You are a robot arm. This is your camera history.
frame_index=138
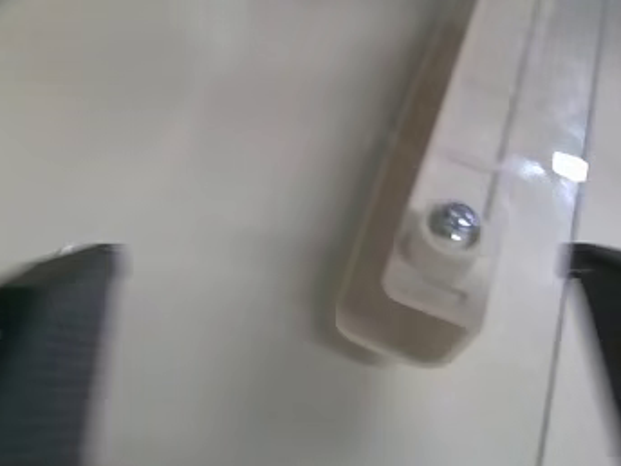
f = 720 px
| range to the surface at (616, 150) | 0.198 m |
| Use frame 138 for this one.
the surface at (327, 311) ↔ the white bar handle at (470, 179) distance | 0.041 m |
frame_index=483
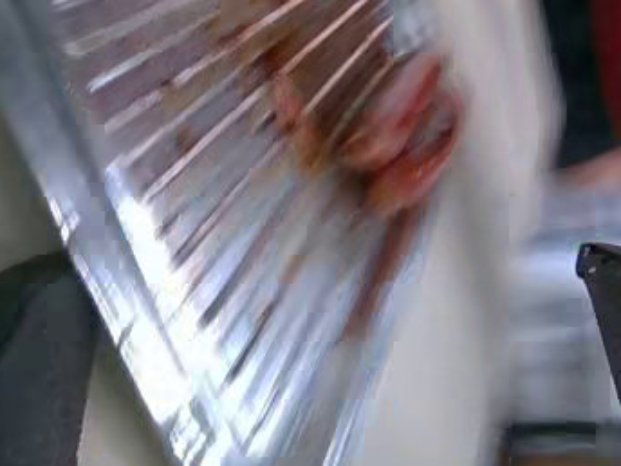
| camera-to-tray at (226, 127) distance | 0.147 m |
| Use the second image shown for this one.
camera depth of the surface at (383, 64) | 0.242 m |
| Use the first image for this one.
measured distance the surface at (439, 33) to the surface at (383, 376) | 0.109 m |
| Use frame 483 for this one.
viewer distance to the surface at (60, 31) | 0.101 m |
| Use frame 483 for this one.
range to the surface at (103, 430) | 0.098 m |
